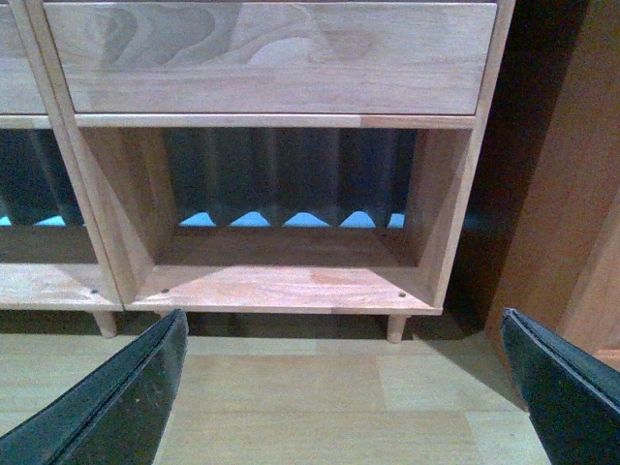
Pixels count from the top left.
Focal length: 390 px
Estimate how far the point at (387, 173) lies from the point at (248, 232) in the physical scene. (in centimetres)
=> 36.4 centimetres
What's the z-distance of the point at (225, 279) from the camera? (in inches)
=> 31.6 inches
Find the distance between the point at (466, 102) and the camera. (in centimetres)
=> 50.8 centimetres
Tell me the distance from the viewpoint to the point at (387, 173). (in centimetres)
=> 91.9 centimetres
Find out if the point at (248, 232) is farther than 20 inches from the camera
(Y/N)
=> Y
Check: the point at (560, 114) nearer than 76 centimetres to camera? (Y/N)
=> Y
